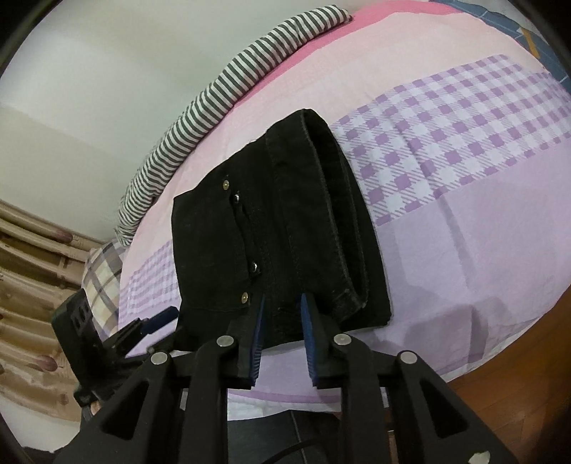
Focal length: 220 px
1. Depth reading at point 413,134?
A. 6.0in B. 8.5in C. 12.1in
A. 6.0in
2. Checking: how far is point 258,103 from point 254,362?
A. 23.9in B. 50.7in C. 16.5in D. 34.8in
C. 16.5in
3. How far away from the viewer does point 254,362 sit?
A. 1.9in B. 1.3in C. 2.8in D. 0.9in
C. 2.8in
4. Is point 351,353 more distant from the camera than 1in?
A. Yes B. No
A. Yes
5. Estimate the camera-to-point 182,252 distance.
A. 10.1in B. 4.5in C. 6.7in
A. 10.1in
